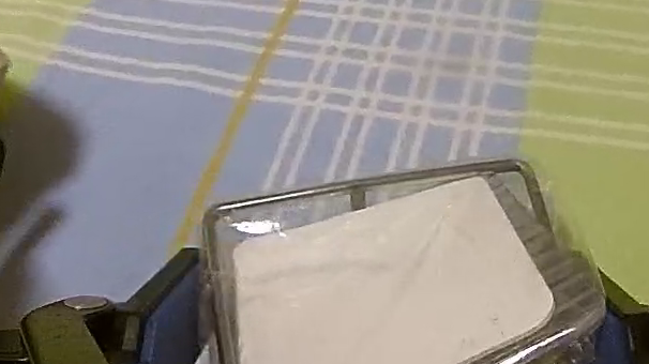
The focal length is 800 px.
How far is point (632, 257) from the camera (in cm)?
17.7
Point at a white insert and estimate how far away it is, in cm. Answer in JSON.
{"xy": [373, 303], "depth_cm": 12.1}
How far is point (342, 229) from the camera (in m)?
0.134
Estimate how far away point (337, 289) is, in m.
0.124
